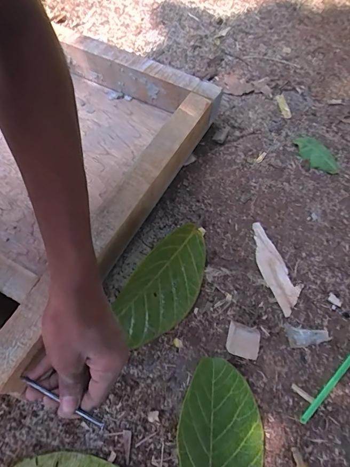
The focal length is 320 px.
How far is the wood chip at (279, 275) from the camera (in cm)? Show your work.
Edge pixels: (251, 227), (295, 304)
Real size ≈ 12.3 cm
Apparent size = √((295 - 251)² + (304 - 227)²) = 89 px
Distance from the camera = focal length · real size / apparent size = 320 · 12.3 / 89 = 44.2 cm
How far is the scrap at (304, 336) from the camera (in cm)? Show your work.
Edge pixels: (284, 330), (330, 338)
Real size ≈ 6.0 cm
Apparent size = √((330 - 284)² + (338 - 330)²) = 47 px
Distance from the camera = focal length · real size / apparent size = 320 · 6.0 / 47 = 40.9 cm
